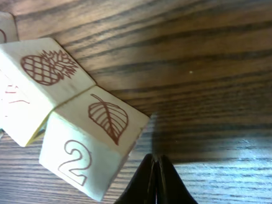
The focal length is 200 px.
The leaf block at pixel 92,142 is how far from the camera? It's 6.9 cm away.
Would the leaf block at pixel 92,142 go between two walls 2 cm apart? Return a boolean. False
